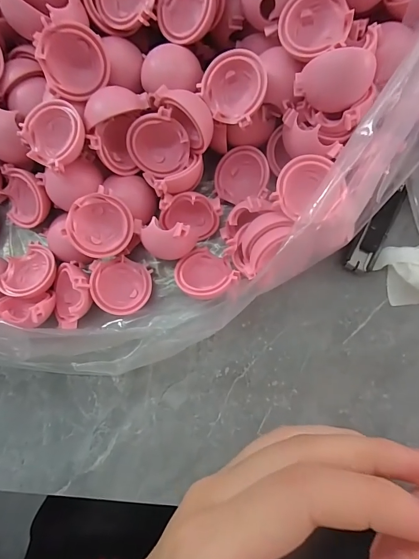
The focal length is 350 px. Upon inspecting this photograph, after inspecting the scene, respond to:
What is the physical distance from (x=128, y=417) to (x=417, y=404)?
0.492 feet

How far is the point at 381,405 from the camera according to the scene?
0.18m

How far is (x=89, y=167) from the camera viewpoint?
0.17 m

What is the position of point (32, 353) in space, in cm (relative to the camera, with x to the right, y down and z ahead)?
(-8.1, 3.4, 16.1)

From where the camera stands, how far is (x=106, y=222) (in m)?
0.17

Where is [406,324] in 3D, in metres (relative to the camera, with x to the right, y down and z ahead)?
(0.104, 0.024, 0.184)

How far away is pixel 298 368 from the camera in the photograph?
183mm

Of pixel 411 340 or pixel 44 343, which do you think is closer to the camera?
pixel 44 343

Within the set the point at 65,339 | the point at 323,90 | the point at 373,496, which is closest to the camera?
the point at 373,496

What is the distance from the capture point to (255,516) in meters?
0.10

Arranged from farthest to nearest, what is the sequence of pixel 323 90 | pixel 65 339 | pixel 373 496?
pixel 65 339, pixel 323 90, pixel 373 496

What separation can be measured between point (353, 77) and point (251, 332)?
124mm

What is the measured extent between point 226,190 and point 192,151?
0.03 metres

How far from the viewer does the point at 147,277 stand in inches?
7.11

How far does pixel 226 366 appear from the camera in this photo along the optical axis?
0.18m

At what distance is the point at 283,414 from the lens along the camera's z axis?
18.1 cm

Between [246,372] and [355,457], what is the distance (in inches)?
2.84

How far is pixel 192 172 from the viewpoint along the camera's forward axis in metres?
0.17

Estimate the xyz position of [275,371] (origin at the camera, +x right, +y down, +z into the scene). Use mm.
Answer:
(35, 49, 184)

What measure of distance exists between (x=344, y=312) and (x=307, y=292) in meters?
0.02

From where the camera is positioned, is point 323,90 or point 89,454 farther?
point 89,454

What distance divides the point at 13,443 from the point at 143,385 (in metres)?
0.07

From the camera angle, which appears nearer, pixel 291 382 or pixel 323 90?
pixel 323 90
